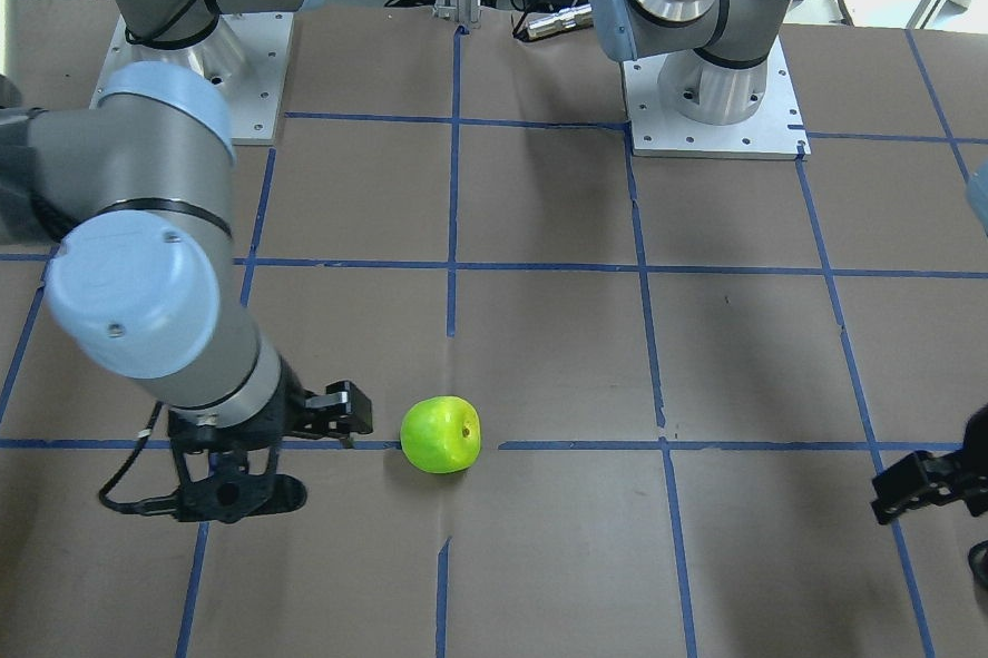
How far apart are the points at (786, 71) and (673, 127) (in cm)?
22.3
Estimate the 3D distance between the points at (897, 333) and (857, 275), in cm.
8.9
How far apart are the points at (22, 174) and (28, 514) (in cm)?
51.6
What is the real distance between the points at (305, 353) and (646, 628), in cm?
47.9
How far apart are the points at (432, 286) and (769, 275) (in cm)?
42.6
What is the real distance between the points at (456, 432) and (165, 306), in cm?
43.9
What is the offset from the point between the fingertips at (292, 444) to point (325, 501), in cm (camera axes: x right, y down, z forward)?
-0.3, 8.0, 13.6
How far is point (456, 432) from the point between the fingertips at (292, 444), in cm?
17.5
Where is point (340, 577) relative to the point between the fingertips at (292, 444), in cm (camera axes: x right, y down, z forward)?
2.0, 14.7, 9.9
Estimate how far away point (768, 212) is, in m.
1.04
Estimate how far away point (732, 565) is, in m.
0.80
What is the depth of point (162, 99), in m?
0.45
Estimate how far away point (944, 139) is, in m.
1.12
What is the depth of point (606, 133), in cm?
109.0
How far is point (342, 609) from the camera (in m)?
0.76
